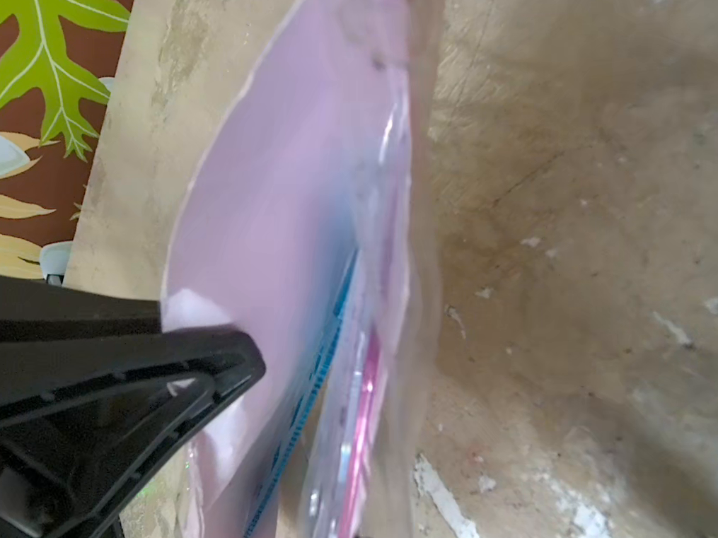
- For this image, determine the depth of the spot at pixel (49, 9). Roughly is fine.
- Depth: 18 inches.
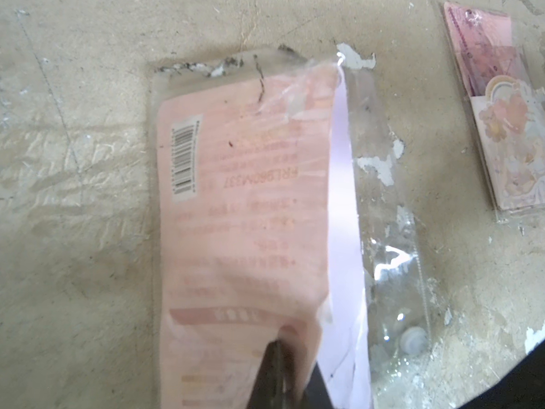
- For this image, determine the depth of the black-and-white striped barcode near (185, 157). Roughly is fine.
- Depth: 5 inches.
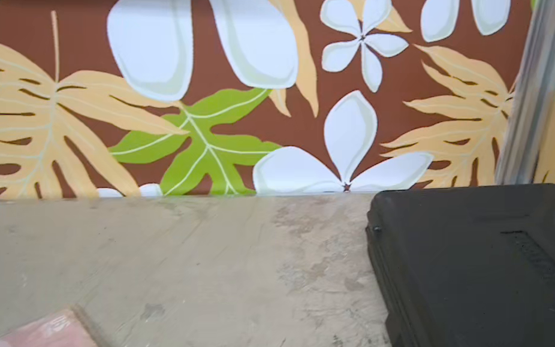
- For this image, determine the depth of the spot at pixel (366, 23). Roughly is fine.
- Depth: 18 inches.
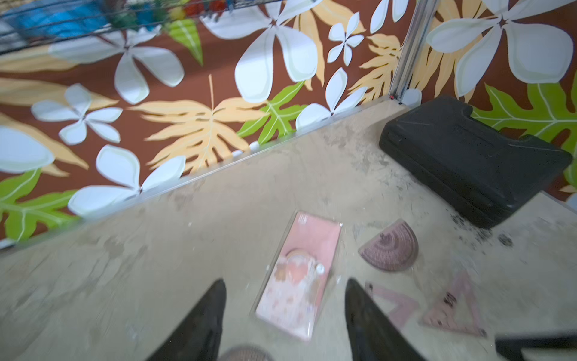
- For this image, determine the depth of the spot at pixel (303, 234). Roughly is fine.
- Depth: 13 inches.
